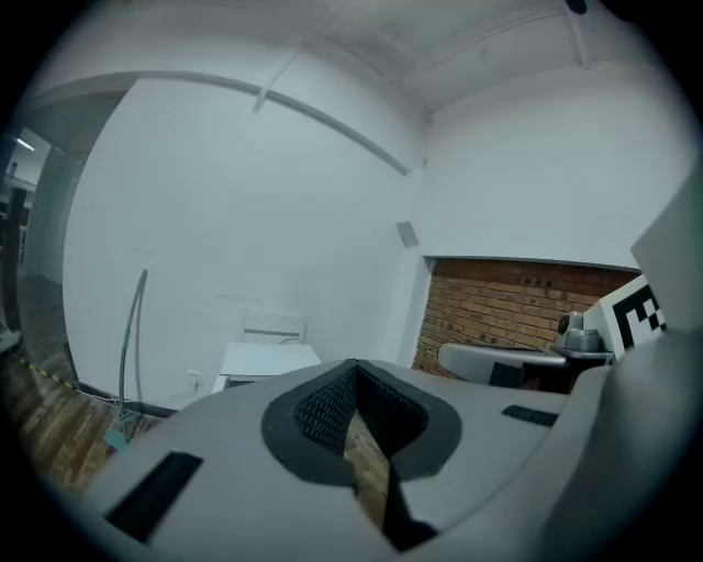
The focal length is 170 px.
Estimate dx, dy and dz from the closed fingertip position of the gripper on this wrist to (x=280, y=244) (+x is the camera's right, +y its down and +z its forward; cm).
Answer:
(-39.9, -24.7, 73.0)

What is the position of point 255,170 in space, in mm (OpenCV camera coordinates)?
(-517, -579, 708)

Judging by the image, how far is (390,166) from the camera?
117.3 cm

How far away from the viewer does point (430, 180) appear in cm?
129.2

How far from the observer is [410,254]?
1.298 metres

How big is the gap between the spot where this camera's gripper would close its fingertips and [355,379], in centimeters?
1.7

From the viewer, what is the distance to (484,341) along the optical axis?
928 millimetres

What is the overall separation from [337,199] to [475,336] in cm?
132.4

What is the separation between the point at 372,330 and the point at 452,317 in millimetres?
624

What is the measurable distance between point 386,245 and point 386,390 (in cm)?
122.0

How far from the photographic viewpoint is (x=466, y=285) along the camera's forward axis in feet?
3.647

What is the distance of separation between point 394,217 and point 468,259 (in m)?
0.660

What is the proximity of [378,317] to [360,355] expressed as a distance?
1.065 ft

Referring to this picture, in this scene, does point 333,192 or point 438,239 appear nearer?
point 333,192

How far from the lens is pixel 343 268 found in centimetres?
105.8

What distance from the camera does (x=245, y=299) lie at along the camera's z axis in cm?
77.5

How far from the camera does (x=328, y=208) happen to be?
956mm

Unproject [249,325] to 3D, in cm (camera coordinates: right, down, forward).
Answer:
(-54.5, 24.0, 77.5)

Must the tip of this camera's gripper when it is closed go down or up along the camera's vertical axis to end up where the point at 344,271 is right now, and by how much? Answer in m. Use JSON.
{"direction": "up", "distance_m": 0.108}

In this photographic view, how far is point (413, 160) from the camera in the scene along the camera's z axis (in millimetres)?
1254

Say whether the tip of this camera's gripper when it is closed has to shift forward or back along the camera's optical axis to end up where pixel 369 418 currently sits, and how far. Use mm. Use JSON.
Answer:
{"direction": "back", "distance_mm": 23}

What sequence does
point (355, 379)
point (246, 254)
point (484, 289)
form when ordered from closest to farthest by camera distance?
1. point (355, 379)
2. point (246, 254)
3. point (484, 289)

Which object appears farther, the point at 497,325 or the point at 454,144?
the point at 454,144

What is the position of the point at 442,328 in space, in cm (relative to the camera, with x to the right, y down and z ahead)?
(70.1, 38.6, 119.3)

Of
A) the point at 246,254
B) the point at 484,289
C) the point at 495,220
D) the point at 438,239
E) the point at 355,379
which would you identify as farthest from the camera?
the point at 438,239

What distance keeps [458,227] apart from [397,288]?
666 millimetres

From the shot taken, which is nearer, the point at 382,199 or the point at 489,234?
the point at 489,234
